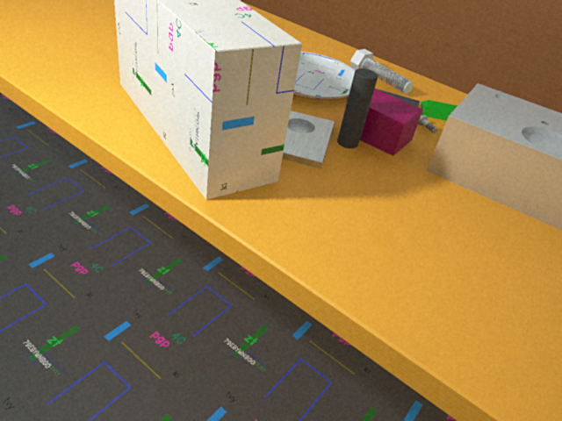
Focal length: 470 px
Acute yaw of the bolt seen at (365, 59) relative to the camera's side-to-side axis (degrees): 52
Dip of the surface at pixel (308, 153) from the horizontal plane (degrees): 0
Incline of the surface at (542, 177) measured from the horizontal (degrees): 90
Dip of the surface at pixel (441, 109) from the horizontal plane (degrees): 90
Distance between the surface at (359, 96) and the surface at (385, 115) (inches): 2
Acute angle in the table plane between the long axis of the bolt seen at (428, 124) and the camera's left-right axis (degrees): 66
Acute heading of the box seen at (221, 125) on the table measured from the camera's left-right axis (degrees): 58
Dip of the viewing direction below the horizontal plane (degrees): 39
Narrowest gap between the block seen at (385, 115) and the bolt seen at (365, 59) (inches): 4
